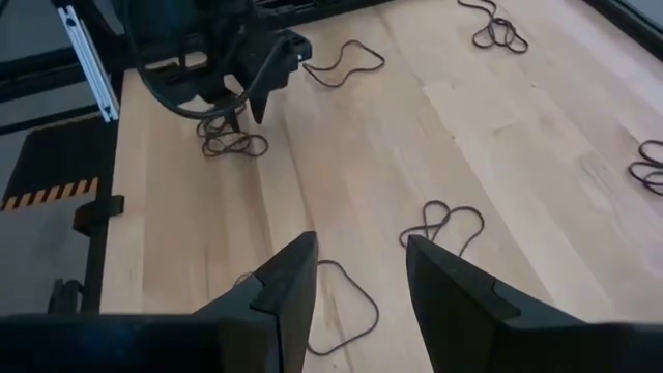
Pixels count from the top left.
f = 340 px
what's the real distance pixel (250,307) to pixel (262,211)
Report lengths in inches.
My estimate is 12.7 in.
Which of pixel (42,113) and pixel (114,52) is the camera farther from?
Pixel (42,113) is the farther one.
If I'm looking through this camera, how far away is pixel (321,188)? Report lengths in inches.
Maybe 15.1 in.
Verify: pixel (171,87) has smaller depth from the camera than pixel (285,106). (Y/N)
Y
